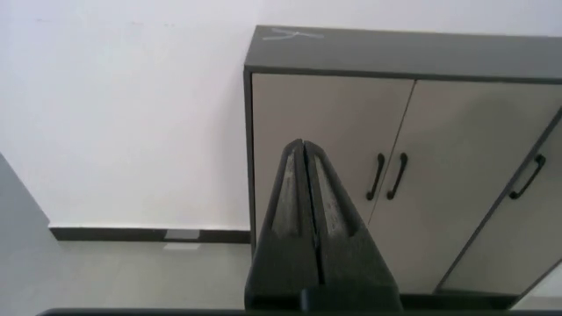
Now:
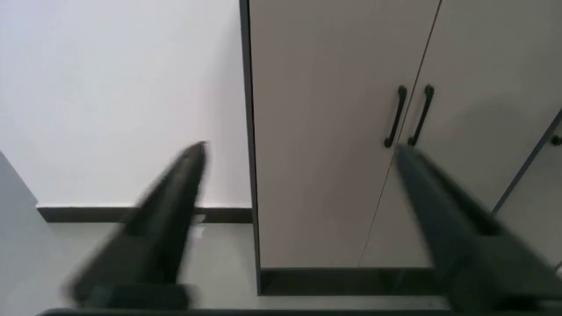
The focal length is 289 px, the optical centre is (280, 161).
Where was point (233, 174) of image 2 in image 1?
[232, 200]
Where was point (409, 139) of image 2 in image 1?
[388, 193]
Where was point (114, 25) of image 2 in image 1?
[129, 76]
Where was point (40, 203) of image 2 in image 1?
[52, 223]
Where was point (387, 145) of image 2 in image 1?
[369, 198]
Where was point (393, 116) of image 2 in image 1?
[374, 176]
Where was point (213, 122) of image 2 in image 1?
[216, 157]
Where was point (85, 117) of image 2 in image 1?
[98, 151]
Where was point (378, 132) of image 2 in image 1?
[362, 187]
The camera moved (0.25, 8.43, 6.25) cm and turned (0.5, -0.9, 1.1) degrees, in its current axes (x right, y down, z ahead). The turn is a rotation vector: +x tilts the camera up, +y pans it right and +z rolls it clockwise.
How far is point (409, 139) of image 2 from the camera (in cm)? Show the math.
In image 1: (388, 193)
Lens distortion: small
Corrected for the turn = (388, 193) rotated by (-0.5, 0.9, -1.1) degrees = (394, 194)
Disparity in y = 194 − 139 = 55 px
Pixels from centre = 194 − 161 = 33 px
Depth = (focal length × move down − pixels from centre × move ahead) / disparity = (289 × 8.43 − 33 × 6.25) / 55 = (2436.27 − 206.25) / 55 = 2230.02 / 55 = 40.5 cm
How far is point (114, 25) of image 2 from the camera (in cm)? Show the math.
In image 1: (129, 76)
Lens distortion: small
Corrected for the turn = (129, 76) rotated by (-0.5, 0.9, -1.1) degrees = (134, 82)
Disparity in y = 82 − 25 = 57 px
Pixels from centre = 82 − 161 = -79 px
Depth = (focal length × move down − pixels from centre × move ahead) / disparity = (289 × 8.43 − (-79) × 6.25) / 57 = (2436.27 − (-493.75)) / 57 = 2930.02 / 57 = 51.4 cm
